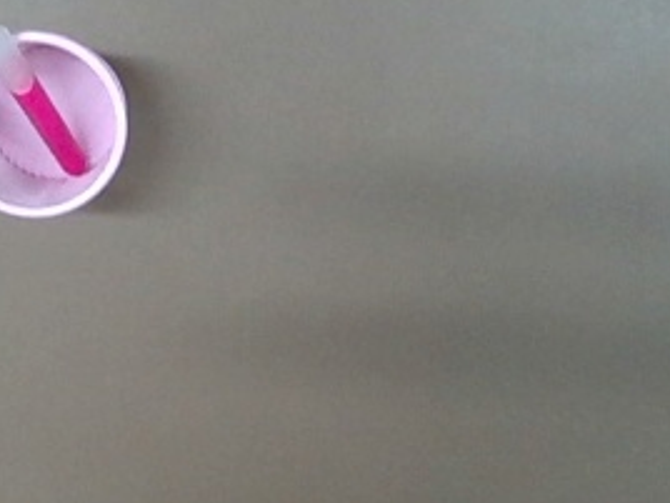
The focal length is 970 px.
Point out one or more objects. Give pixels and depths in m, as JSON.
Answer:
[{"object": "pink marker", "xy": [48, 123], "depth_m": 0.469}]

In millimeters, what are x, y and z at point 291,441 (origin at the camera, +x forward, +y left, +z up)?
(615, 29, -120)

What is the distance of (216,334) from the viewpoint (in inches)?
23.31

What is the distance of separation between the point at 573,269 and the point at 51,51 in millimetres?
343

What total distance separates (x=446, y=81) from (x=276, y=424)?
234 millimetres

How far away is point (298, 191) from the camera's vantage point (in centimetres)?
58.3

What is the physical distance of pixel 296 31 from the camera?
56.3 cm

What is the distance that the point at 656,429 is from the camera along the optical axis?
658 millimetres

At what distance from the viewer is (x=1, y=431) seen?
58.1cm

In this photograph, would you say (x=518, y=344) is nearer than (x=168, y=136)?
No

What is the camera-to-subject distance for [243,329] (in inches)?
23.41

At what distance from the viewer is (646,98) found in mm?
610

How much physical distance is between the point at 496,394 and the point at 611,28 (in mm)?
233

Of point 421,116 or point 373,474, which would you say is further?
point 373,474

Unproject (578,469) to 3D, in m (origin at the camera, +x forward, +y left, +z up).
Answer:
(0.655, -0.155, -0.140)

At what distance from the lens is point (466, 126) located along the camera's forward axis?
594 mm

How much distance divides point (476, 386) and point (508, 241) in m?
0.09
